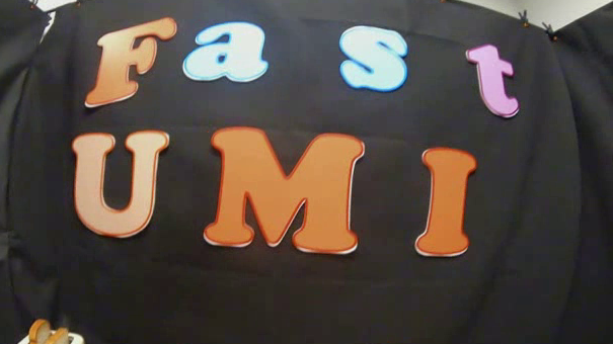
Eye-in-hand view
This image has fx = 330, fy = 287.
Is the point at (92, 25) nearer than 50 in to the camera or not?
yes
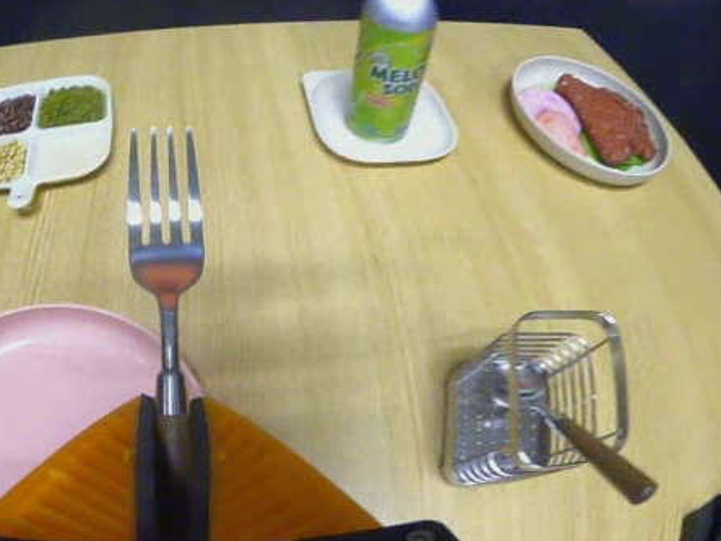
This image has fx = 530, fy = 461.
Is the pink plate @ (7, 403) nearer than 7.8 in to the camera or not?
no
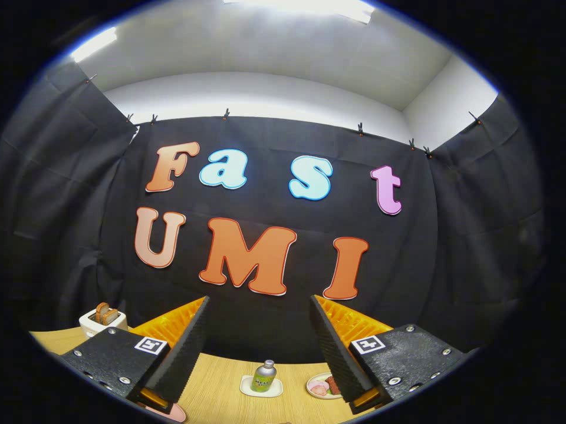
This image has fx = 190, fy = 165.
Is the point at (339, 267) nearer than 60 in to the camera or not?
yes
